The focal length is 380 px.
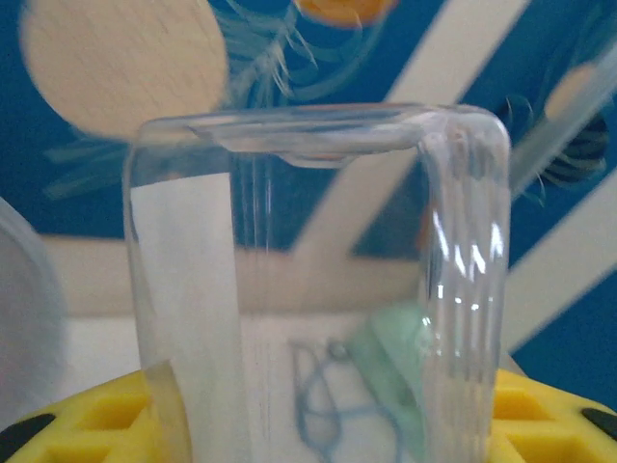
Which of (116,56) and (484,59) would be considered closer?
(116,56)

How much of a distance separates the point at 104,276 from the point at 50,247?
82mm

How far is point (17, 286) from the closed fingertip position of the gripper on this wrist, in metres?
0.206

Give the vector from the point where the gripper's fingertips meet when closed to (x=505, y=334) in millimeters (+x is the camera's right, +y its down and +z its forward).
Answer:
(395, 174, 666)

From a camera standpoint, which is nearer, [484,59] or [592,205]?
[484,59]

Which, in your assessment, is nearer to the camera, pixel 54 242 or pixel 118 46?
pixel 118 46

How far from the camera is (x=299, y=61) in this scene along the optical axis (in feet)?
1.382

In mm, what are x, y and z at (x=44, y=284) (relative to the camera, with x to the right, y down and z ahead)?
(-151, 30, 214)

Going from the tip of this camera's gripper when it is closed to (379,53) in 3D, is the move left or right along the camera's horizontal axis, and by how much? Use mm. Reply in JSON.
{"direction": "right", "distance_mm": 84}

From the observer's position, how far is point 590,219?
0.669 meters

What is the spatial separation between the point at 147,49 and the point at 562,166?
726 millimetres

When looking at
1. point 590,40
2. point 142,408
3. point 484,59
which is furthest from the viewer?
point 590,40

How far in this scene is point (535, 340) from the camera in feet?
2.351

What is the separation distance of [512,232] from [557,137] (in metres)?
0.198

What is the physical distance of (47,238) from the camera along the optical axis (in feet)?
1.426

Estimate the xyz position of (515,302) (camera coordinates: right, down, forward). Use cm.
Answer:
(41.2, 14.3, 75.2)

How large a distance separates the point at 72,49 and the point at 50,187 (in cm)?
14.9

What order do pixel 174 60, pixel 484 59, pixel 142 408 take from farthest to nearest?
1. pixel 484 59
2. pixel 174 60
3. pixel 142 408

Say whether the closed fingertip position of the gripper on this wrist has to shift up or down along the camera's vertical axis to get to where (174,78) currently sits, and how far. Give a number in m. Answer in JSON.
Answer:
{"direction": "up", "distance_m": 0.187}

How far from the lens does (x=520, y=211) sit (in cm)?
76.1

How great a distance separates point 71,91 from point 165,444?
1.256ft

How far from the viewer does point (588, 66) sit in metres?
0.650

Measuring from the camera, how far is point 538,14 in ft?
1.719

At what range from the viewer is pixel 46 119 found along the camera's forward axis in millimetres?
352

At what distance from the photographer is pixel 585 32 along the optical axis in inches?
23.22

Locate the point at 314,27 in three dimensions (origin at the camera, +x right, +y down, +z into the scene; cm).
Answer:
(0.6, -21.7, 40.2)

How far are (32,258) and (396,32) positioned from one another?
1.417 ft
